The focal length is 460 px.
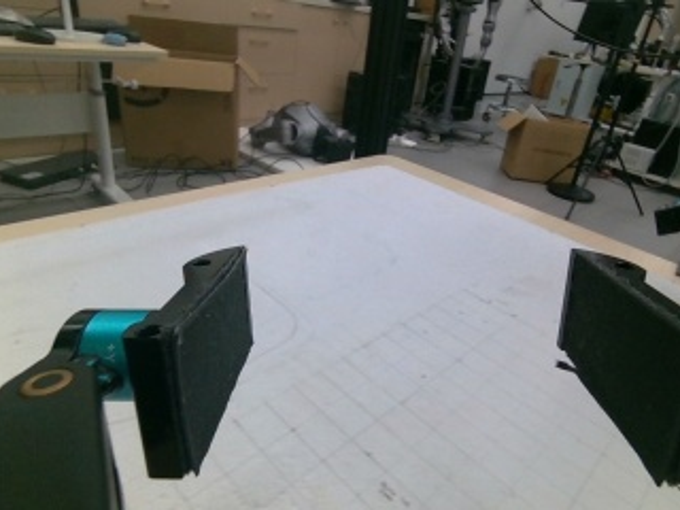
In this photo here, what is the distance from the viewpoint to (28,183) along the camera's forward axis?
1957 mm

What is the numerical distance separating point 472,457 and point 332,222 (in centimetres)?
28.3

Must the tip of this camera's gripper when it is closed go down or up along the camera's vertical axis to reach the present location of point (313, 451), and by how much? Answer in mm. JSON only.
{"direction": "down", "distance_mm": 90}

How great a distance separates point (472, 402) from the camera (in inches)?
10.54

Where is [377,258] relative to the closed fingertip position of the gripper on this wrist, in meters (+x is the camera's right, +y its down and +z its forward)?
(0.019, -0.005, 0.300)

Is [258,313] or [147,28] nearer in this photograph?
[258,313]

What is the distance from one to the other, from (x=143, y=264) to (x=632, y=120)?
377.0cm

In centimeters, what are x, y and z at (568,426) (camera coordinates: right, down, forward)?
(13.2, 9.9, 25.8)

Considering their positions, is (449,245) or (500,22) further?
(500,22)

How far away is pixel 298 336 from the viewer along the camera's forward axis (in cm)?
30.6

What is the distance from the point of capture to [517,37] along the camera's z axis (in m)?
3.724

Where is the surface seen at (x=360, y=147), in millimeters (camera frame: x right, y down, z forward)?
(68, -351, 1511)

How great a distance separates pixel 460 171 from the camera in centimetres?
280.3

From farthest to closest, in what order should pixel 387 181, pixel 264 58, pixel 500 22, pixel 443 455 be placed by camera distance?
pixel 500 22
pixel 264 58
pixel 387 181
pixel 443 455

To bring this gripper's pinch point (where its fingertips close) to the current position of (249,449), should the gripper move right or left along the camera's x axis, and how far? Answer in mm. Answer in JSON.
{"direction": "left", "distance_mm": 59}

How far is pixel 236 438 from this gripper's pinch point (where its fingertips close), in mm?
160

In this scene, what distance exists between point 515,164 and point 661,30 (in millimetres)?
1449

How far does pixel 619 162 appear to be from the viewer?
285.4 cm

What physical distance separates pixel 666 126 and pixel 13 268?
3.579m

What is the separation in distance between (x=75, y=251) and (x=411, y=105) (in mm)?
3535

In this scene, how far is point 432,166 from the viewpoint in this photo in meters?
2.836

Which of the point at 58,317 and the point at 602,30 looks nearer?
the point at 58,317

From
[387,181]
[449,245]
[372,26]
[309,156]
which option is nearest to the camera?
[449,245]

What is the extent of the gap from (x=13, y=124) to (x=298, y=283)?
73.33 inches

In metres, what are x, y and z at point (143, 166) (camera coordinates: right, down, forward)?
(-0.959, -0.432, 2.301)

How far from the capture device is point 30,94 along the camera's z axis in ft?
5.703

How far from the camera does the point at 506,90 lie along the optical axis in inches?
156.26
